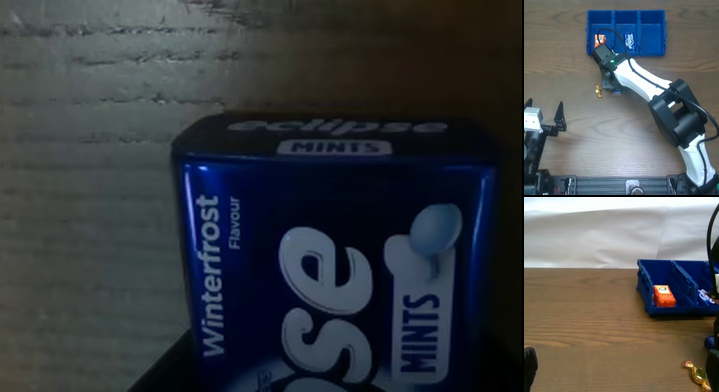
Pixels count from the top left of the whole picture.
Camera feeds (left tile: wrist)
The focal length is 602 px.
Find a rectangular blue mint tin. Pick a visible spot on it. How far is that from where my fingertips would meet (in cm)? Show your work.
Where the fingertips would meet: at (354, 329), depth: about 9.9 cm
Rectangular blue mint tin: at (332, 295), depth: about 6.8 cm
Ahead = object depth - fingertip depth = 6.8 - 9.9 = -3.1 cm
Right of the fingertips: about -0.3 cm
Down from the fingertips: about -1.3 cm
Distance = sqrt(ahead^2 + right^2 + down^2) = sqrt((-3.1)^2 + (-0.3)^2 + (-1.3)^2) = 3.4 cm
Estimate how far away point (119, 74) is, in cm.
8.9
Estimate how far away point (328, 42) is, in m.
0.09
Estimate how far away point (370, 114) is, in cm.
8.9
